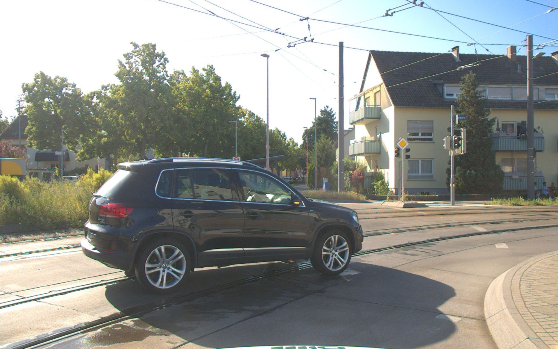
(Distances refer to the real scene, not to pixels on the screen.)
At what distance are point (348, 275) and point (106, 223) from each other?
3.56 m

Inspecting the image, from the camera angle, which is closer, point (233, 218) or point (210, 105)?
point (233, 218)

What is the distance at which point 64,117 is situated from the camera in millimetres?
46032

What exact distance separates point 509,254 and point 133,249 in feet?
23.4

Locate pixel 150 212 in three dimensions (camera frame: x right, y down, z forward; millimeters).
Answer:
(-1647, 483, 5831)

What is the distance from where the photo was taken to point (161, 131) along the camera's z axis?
44865 mm

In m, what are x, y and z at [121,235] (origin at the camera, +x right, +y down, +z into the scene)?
(-1.99, 0.74, 5.74)

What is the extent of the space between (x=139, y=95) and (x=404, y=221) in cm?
3383

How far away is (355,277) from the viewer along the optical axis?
6.96 m

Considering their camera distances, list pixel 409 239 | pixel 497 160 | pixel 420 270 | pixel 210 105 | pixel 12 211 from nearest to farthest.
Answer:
pixel 420 270 → pixel 409 239 → pixel 12 211 → pixel 497 160 → pixel 210 105

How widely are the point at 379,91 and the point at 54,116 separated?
3154 cm

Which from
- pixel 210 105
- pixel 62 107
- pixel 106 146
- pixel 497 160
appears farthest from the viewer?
pixel 106 146

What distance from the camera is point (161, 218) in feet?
19.5

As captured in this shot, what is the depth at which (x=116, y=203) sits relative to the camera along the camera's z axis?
565 centimetres

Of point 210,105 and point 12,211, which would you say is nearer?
point 12,211

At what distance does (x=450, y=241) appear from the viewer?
10625 mm

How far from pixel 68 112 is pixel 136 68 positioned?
24.8 feet

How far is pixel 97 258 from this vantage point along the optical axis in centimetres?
558

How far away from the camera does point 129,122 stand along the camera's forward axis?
44169 mm

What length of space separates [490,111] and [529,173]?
7.67 metres

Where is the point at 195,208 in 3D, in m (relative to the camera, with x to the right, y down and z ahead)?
(-1.15, 0.46, 6.11)

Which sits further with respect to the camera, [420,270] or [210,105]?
[210,105]

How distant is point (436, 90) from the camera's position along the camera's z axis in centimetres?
3691
